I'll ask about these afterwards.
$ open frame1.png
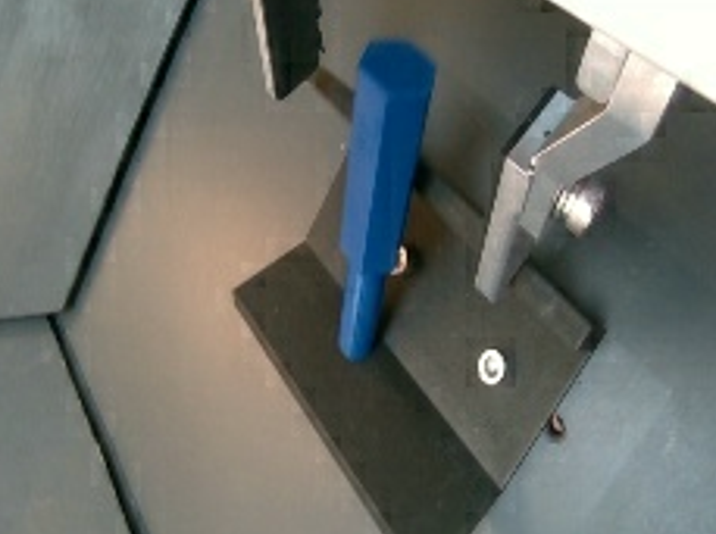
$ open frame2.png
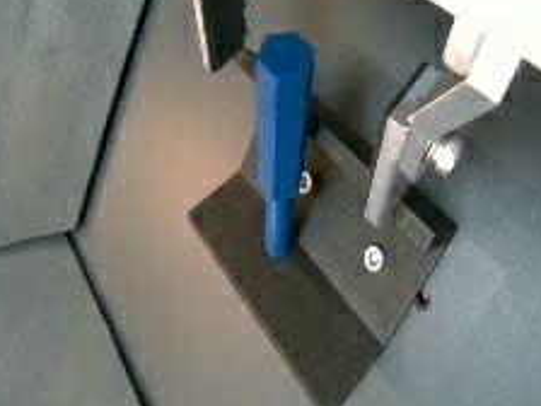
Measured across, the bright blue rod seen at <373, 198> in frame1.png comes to 1.9cm.
